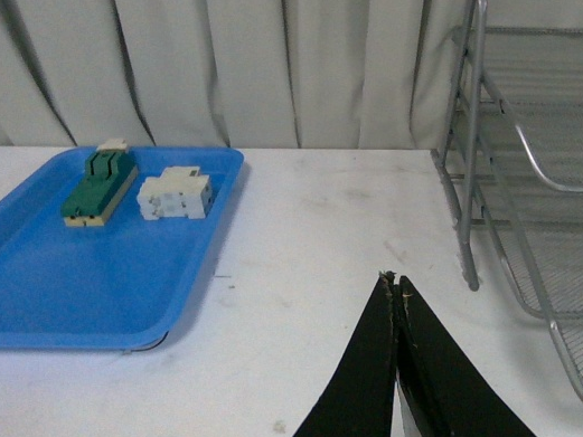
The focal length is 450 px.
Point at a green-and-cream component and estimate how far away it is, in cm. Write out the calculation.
Location: (99, 189)
Edge pixels: (82, 177), (122, 198)
Size in pixels = √((122 − 82)² + (198 − 177)²) = 45 px
True size ≈ 5.7 cm
Depth = focal length × true size ÷ size in pixels = 450 × 5.7 ÷ 45 = 57.0 cm
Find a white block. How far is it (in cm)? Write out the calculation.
Location: (176, 192)
Edge pixels: (139, 193), (211, 192)
Size in pixels = √((211 − 139)² + (193 − 192)²) = 72 px
True size ≈ 8.4 cm
Depth = focal length × true size ÷ size in pixels = 450 × 8.4 ÷ 72 = 52.5 cm
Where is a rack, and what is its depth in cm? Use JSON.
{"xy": [571, 187], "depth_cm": 32.7}
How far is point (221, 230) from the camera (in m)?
0.532
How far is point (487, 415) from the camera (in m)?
0.062
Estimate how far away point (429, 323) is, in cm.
8.1
